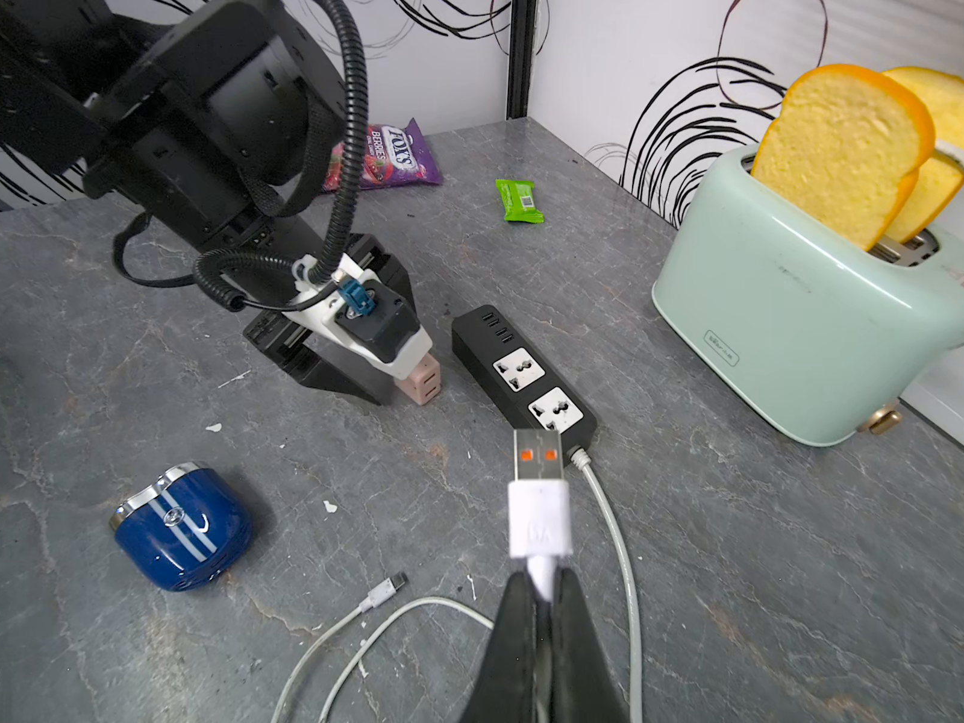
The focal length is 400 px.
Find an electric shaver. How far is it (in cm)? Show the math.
Location: (184, 529)
Edges: (149, 485), (221, 574)
Span in the image = √((221 - 149)² + (574 - 485)²) = 114 px
Real span ≈ 6.9 cm
Distance = focal length · real span / span in the image = 400 · 6.9 / 114 = 24.2 cm
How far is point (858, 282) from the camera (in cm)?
27.7
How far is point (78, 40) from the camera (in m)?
0.174
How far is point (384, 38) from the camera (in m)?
0.597
